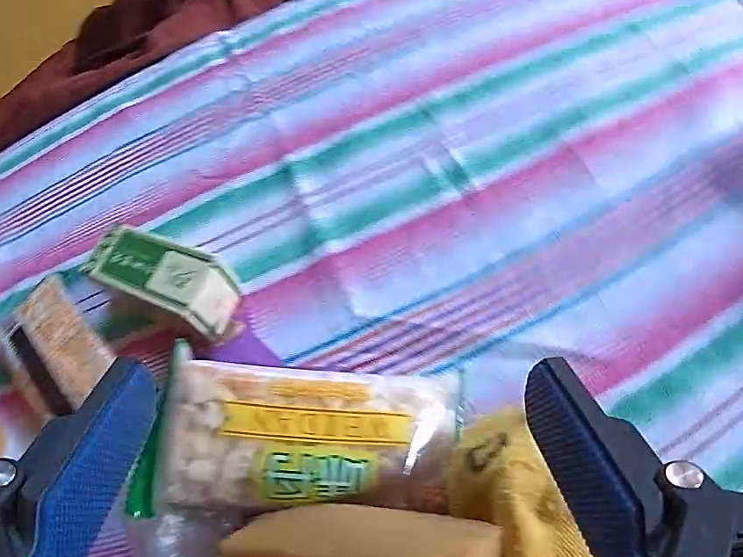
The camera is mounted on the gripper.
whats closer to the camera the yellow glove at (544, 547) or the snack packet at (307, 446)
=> the yellow glove
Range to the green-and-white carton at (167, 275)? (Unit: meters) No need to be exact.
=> 0.22 m
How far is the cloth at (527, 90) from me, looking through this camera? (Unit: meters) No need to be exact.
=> 0.27 m
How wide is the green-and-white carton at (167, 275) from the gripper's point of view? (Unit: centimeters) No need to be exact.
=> 3 cm
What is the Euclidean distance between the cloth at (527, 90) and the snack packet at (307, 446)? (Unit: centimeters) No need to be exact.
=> 21 cm
